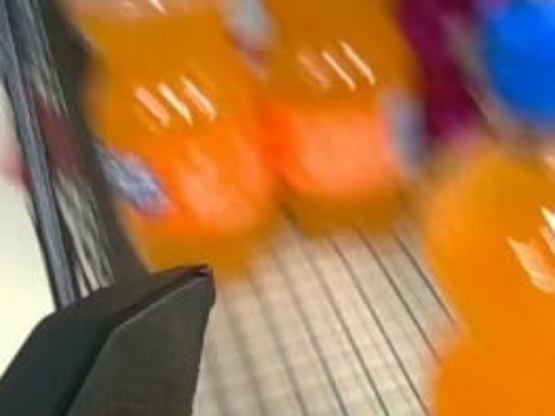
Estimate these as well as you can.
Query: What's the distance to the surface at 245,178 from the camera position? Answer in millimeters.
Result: 334 mm
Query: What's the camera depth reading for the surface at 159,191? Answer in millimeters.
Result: 330 mm
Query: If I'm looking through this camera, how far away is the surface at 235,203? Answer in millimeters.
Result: 335 mm
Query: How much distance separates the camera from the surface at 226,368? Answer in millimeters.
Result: 314 mm
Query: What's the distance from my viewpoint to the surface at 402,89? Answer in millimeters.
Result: 336 mm
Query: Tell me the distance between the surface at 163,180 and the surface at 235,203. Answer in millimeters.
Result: 29 mm
